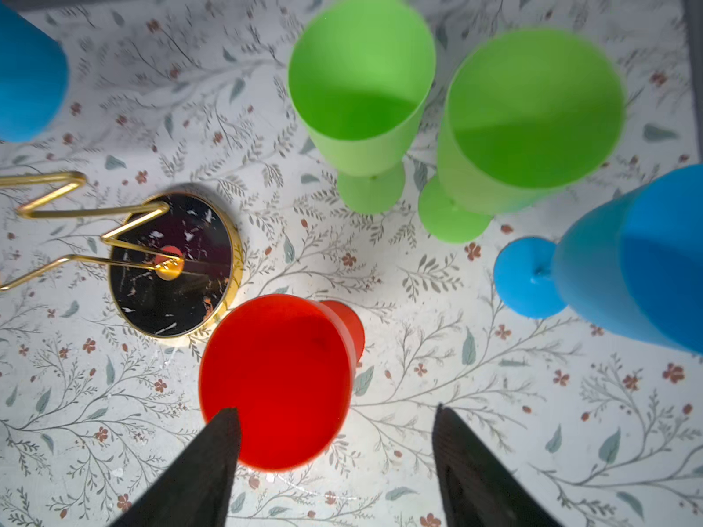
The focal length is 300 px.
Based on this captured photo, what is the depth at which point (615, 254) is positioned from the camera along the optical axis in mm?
144

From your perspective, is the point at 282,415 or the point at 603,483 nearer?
the point at 282,415

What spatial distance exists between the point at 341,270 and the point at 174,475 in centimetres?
26.0

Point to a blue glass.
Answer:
(671, 264)

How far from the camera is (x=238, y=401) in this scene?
6.92 inches

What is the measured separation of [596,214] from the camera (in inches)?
6.73

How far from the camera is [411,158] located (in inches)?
12.76

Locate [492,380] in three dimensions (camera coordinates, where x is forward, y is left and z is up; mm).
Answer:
(295, -137, -106)

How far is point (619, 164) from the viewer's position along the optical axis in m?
0.301

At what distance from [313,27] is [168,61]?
31.2 centimetres

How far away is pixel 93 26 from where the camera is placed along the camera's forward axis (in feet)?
1.266

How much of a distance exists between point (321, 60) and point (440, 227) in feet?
0.619

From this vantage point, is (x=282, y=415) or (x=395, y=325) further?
(x=395, y=325)

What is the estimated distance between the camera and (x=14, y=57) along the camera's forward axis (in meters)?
0.181

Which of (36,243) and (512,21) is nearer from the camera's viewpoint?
(512,21)

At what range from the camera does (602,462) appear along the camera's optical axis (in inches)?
10.98

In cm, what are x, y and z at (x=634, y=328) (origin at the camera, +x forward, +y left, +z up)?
(14.8, -13.6, -2.9)

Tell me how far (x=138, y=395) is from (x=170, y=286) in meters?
0.128
